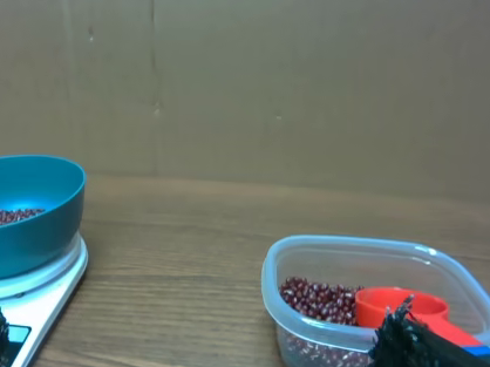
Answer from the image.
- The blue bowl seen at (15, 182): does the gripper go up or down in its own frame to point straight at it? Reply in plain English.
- To aim directly at the blue bowl seen at (15, 182), the end effector must shift, in its own frame, down.
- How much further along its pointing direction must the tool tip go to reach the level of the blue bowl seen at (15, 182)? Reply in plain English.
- Projected onto the approach axis, the distance from the fingertips to the blue bowl seen at (15, 182) comes to 33.4cm.
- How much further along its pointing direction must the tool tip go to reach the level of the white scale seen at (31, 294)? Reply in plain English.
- Projected onto the approach axis, the distance from the fingertips to the white scale seen at (31, 294) comes to 20.1cm.
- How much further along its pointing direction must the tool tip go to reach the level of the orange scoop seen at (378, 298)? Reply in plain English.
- Projected onto the approach axis, the distance from the fingertips to the orange scoop seen at (378, 298) comes to 17.7cm.
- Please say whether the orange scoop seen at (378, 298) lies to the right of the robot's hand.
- yes
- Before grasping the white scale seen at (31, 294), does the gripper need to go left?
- yes
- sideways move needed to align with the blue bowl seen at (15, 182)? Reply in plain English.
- Centering the tool tip on the blue bowl seen at (15, 182) calls for a sideways translation of 20.9cm to the left.
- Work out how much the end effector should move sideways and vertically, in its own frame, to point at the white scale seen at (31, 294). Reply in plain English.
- The sideways and vertical offset from the gripper's axis to the white scale seen at (31, 294) is 14.9cm to the left and 15.6cm down.
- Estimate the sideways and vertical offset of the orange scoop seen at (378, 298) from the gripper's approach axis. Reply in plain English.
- The in-plane displacement from the gripper axis to the orange scoop seen at (378, 298) amounts to 15.1cm to the right and 13.7cm down.
